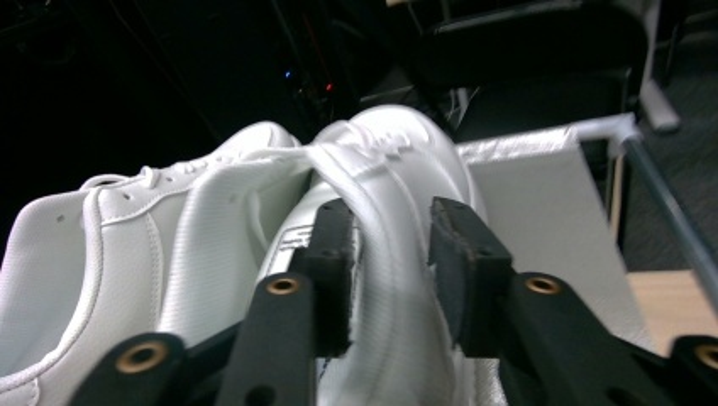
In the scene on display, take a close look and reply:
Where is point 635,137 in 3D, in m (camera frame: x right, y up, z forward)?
(0.169, 0.040, 0.223)

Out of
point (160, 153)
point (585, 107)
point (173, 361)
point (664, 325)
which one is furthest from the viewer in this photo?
point (160, 153)

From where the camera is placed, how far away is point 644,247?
103.3 centimetres

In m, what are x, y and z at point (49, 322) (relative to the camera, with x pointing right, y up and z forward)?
(-0.155, -0.060, 0.184)

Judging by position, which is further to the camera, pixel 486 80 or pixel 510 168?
pixel 486 80

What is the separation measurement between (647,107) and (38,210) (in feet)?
6.243

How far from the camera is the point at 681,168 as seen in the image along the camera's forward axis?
123.9 cm

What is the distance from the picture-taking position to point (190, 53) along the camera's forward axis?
4.498ft

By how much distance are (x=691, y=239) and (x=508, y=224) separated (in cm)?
7.9

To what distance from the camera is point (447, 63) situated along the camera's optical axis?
774 mm

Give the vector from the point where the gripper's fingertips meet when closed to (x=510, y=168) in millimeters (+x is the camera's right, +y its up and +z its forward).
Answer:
(92, 29, 132)

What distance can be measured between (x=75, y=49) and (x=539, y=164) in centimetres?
147.3

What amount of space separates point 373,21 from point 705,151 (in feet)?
4.898

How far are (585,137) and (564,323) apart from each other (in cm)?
23.0

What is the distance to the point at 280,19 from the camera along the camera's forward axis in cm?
175.0

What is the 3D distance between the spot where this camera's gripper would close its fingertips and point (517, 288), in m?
0.050

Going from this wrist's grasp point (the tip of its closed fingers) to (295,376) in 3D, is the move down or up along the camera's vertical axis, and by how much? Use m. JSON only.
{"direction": "down", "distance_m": 0.017}

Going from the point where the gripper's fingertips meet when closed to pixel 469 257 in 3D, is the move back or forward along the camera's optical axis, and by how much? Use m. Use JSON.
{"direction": "back", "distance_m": 0.039}

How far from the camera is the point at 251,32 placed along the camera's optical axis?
58.61 inches

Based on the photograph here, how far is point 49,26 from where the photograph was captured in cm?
111.7

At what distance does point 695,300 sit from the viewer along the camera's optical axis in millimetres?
314

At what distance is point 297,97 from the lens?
1.770m

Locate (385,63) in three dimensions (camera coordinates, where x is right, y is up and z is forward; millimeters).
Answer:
(155, 810, 2136)

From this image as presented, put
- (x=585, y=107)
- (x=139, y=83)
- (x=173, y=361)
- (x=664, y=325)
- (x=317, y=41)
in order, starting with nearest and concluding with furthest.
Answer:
(x=173, y=361)
(x=664, y=325)
(x=585, y=107)
(x=139, y=83)
(x=317, y=41)

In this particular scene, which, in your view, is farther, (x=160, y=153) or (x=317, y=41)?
(x=317, y=41)

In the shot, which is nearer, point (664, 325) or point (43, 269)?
point (43, 269)

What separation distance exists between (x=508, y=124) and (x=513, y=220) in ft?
2.808
